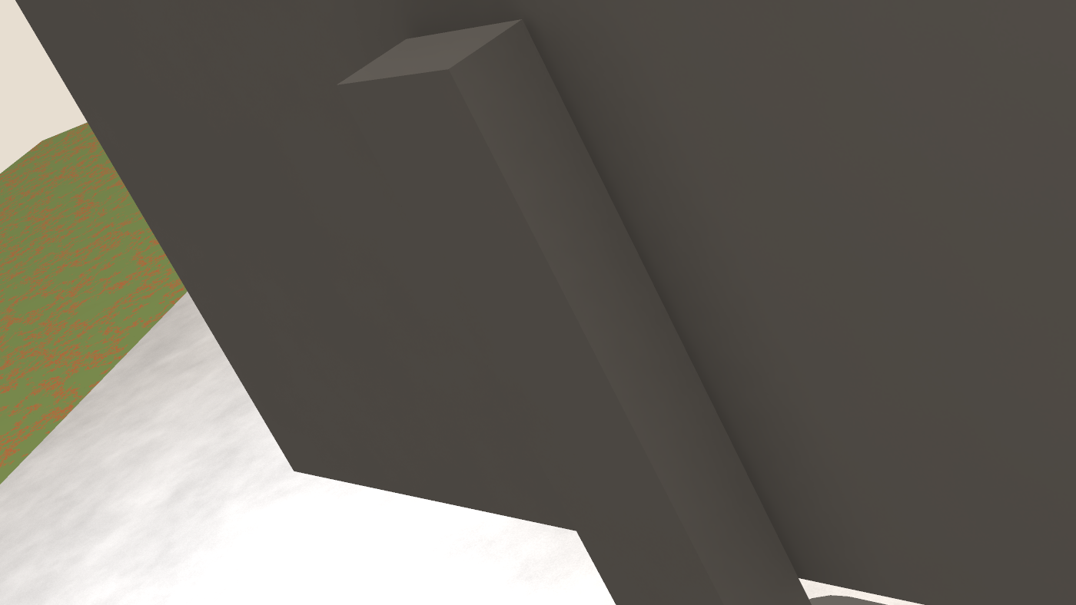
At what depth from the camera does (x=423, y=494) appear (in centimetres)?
68.3

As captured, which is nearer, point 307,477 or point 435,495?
point 435,495

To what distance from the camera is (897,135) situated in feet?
1.281

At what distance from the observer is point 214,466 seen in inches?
44.78

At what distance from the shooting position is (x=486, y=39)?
46.0cm

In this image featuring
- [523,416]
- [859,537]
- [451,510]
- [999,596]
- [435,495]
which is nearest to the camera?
[999,596]

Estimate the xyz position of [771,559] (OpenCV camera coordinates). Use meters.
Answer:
(0.063, 0.069, 0.513)

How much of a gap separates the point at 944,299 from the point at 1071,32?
0.274 feet

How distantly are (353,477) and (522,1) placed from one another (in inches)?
11.98

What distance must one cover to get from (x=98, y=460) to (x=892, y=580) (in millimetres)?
851

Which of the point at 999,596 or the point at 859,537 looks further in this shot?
the point at 859,537

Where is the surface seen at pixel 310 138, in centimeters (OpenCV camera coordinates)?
(-7.0, -5.1, 58.6)

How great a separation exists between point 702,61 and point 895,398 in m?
0.091

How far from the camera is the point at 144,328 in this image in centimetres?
412.8

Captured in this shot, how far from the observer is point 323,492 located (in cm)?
102.4

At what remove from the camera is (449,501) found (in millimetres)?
669

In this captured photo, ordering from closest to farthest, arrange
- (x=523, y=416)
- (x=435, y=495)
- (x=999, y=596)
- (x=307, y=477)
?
(x=999, y=596), (x=523, y=416), (x=435, y=495), (x=307, y=477)

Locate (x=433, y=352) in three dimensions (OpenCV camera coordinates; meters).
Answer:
(-0.033, 0.016, 0.609)

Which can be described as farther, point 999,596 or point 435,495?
point 435,495

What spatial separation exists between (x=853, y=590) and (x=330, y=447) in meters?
0.203

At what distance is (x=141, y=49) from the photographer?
0.640m

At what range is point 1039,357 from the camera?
0.397 meters

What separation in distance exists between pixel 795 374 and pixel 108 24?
29.9 cm
